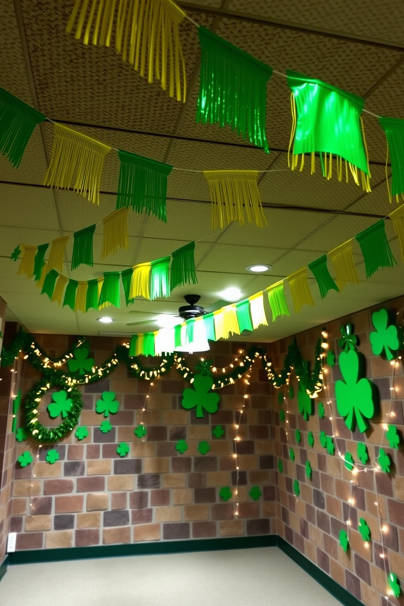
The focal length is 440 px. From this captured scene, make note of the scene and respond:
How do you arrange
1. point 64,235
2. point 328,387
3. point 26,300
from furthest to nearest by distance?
point 328,387 → point 26,300 → point 64,235

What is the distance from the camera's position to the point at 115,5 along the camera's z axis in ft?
2.04

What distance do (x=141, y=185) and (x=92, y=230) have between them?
1.68 ft

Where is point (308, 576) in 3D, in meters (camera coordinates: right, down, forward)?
(0.90, 2.30, 3.68)

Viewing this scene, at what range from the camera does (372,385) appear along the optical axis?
3002 millimetres

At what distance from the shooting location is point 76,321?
3727 mm

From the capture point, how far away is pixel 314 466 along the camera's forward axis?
3.79 meters

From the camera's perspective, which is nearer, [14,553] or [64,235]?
[64,235]

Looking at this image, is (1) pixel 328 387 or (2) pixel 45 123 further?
(1) pixel 328 387

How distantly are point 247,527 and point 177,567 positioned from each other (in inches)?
34.2

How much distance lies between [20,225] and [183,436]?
329cm

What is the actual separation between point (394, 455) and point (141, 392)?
256 cm

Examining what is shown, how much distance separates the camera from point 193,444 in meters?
4.54

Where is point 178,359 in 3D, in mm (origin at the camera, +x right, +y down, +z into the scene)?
(-244, 602, 4645)

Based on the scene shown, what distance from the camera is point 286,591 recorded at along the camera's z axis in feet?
11.2

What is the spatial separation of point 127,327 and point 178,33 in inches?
138

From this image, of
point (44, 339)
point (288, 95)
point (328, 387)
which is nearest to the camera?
point (288, 95)

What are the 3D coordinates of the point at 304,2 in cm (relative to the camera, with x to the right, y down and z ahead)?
(18, -53, 77)

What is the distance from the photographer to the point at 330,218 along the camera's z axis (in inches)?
66.5

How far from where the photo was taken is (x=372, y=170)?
4.41 ft

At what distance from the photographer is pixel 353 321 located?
3.32 meters

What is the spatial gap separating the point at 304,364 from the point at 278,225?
2.48 m

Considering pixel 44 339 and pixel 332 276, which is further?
pixel 44 339
